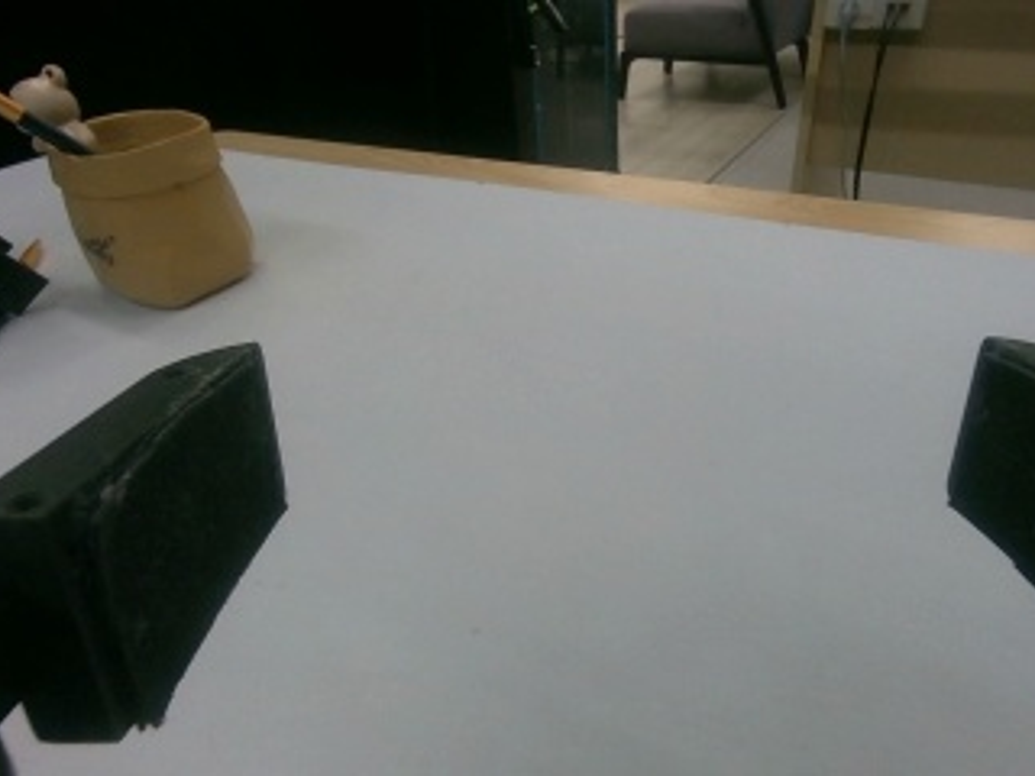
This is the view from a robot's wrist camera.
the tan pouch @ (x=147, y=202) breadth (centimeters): 7.2
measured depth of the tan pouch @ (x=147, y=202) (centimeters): 31.6
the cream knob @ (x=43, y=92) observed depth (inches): 12.2
